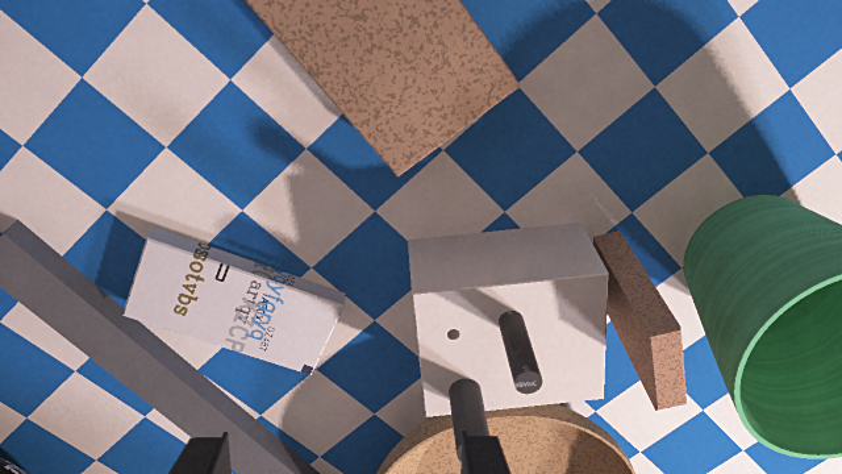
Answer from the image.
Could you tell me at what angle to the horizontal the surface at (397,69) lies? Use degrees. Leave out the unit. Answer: 0
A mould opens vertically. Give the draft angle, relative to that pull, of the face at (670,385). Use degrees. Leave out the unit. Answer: 90
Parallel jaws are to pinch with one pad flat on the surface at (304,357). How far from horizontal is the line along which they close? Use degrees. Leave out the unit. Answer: 90
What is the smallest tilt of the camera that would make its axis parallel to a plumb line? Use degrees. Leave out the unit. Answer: 28
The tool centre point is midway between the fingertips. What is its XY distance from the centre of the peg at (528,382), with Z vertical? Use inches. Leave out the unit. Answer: 3
